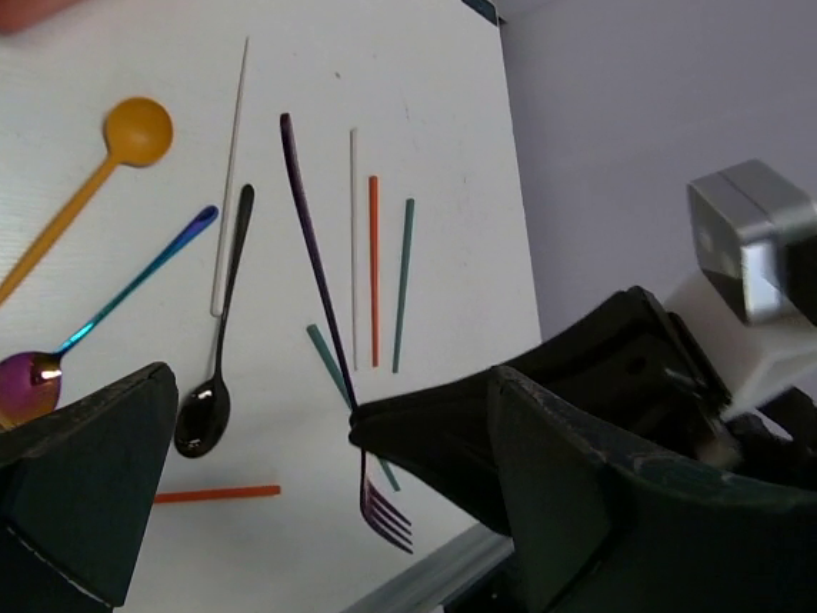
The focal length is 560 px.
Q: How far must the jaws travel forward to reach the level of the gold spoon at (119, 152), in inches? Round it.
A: 9 in
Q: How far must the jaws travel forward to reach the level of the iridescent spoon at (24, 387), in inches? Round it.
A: 3 in
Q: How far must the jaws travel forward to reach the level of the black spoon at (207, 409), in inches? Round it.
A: 4 in
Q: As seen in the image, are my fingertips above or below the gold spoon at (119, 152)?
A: below
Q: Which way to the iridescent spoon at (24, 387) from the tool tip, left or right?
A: left
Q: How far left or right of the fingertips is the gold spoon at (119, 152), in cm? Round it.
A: left 14 cm
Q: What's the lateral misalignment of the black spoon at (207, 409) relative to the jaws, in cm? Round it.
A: left 9 cm
